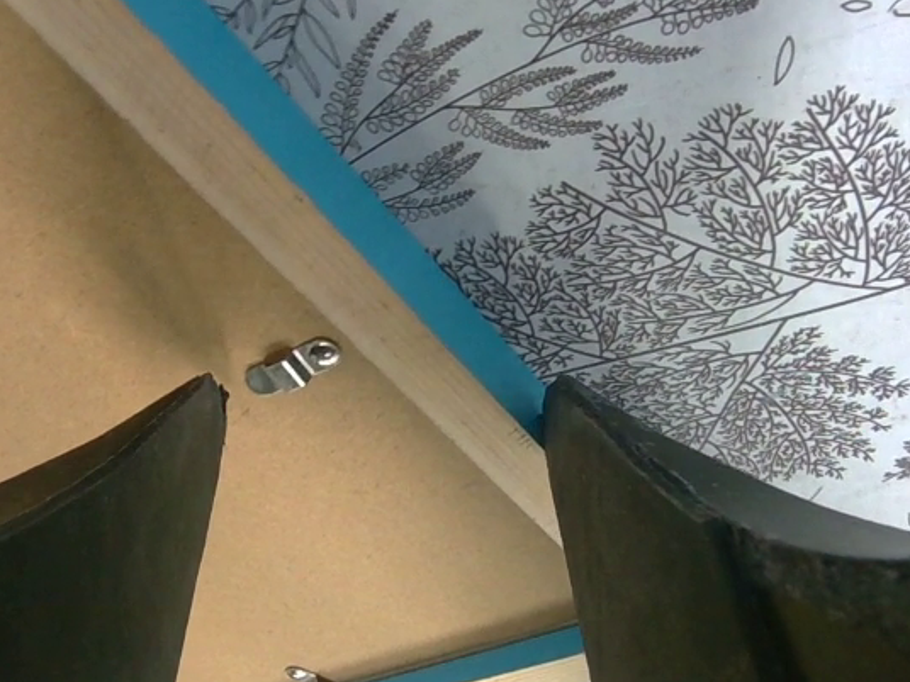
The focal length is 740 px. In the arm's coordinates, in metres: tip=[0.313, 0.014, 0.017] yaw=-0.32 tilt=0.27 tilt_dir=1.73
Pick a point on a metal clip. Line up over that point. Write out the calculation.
Metal clip: pixel (279, 377)
Where the gripper would land: (386, 357)
Offset right in the picture ≈ -0.023 m
Offset up in the picture ≈ -0.006 m
Picture right, in the arm's axes = (cos(yaw), sin(yaw)) = (cos(-0.32), sin(-0.32)) = (0.949, -0.315)
Picture up, in the arm's axes = (-sin(yaw), cos(yaw)) = (0.315, 0.949)
Move = offset right × picture right + offset up × picture up = -0.023 × (0.949, -0.315) + (-0.006) × (0.315, 0.949) = (-0.024, 0.002) m
Goal = tip + move = (0.313, 0.014) + (-0.024, 0.002) = (0.289, 0.016) m
Distance to move = √((-0.024)² + 0.002²) = 0.024 m
Lined up to begin with (within 0.02 m)? 0.024 ≥ 0.02, so no
